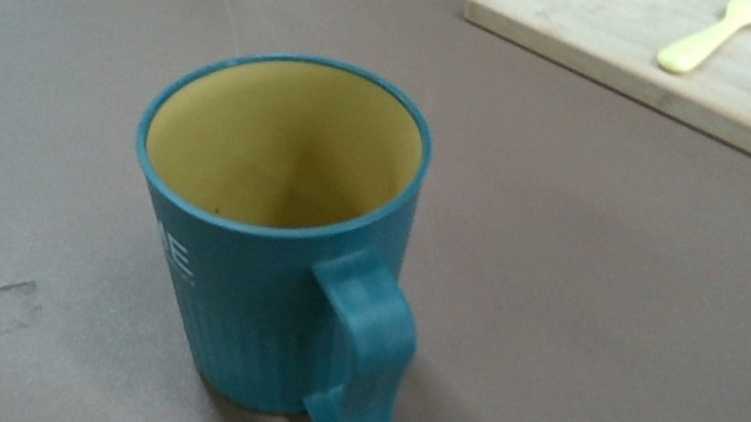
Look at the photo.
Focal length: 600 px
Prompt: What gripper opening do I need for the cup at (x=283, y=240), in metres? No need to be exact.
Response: ~0.07 m

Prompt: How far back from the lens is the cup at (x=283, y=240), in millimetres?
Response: ~140 mm

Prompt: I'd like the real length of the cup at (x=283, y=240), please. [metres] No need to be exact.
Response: ~0.12 m

